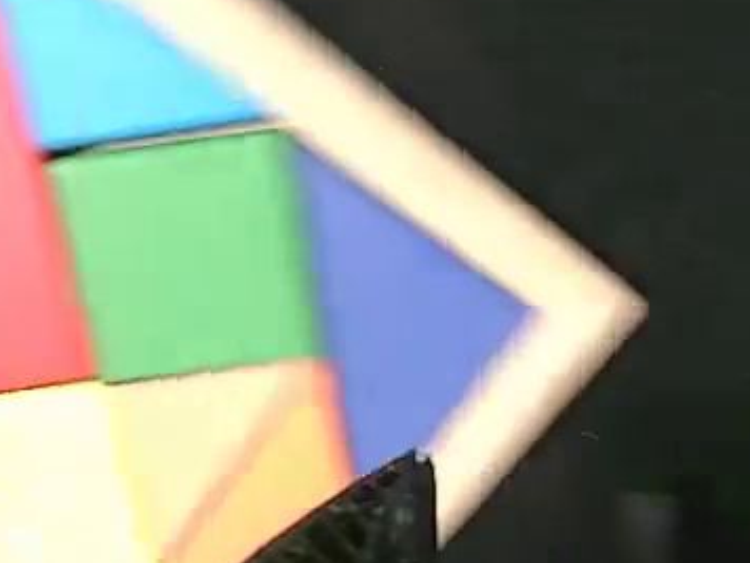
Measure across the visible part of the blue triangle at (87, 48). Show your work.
Real span ≈ 2.3 cm
Edge pixels: (32, 121), (122, 4)
Span in the image = sqrt((122 - 32)^2 + (121 - 4)^2) = 148 px
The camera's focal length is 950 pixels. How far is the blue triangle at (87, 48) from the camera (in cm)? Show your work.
Depth = focal length * real span / span in the image = 950 * 2.3 / 148 = 14.8 cm
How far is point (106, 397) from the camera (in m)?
0.164
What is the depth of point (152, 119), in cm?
15.1
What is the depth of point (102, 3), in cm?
14.6
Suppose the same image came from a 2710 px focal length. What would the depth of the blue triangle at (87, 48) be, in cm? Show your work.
Depth = focal length * real span / span in the image = 2710 * 2.3 / 148 = 42.1 cm
